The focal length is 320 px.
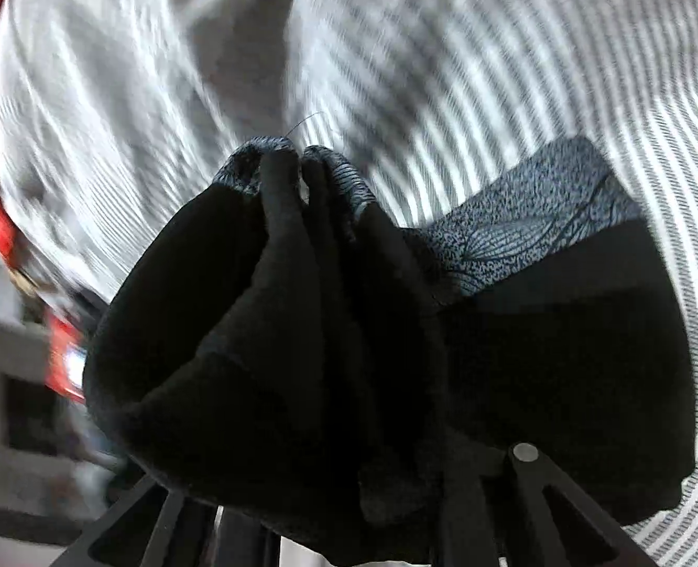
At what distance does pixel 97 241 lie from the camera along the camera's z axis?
413 mm

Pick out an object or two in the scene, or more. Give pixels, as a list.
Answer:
- sheet [543, 57]
- pants [282, 345]

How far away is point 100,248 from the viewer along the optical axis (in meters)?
0.429

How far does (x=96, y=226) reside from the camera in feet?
1.243

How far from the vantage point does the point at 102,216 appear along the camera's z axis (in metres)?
0.359

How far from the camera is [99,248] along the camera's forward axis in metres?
0.432
